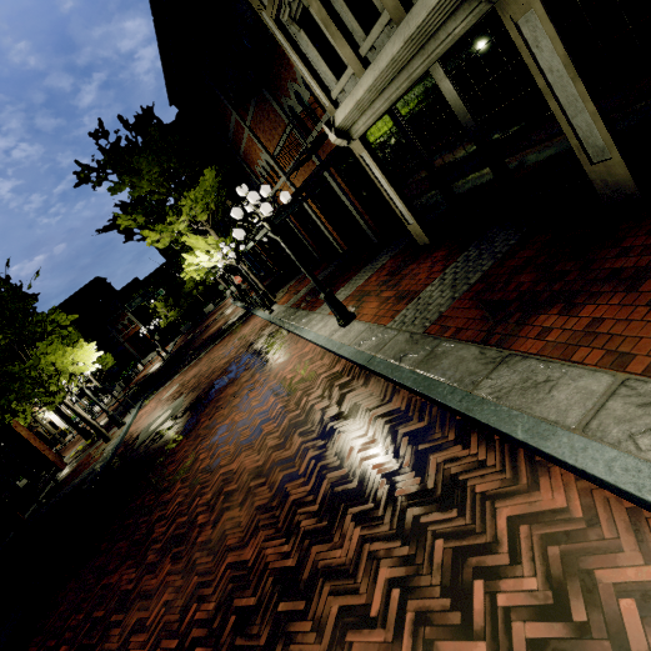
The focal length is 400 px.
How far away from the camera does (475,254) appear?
7167 mm

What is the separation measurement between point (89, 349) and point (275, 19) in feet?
48.6

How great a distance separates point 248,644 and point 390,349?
13.2 ft

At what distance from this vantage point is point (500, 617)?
99.9 inches

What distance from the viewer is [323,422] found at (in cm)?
625

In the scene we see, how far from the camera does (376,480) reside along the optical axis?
4.34 m

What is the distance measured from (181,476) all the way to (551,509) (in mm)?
7634

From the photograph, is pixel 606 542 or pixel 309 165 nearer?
pixel 606 542

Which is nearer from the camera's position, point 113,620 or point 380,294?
point 113,620

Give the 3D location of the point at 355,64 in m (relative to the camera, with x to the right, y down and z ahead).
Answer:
(0.57, -4.90, 7.30)

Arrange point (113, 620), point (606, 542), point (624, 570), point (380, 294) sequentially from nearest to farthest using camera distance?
point (624, 570), point (606, 542), point (113, 620), point (380, 294)

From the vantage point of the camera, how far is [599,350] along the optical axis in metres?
3.50

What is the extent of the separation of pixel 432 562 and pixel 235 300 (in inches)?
1353

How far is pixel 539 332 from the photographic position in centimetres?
425

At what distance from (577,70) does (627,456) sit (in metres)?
4.44

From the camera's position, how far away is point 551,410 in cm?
331

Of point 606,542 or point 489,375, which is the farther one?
point 489,375

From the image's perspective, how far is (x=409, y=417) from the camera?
4835mm

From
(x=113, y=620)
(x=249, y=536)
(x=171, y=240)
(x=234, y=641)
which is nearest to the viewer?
(x=234, y=641)

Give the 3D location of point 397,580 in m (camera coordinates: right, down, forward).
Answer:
(0.58, 2.01, 3.23)

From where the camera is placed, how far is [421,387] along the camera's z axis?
16.0 feet

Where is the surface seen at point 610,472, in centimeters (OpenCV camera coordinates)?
(185, 96, 259)

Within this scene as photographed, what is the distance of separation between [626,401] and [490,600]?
1699mm
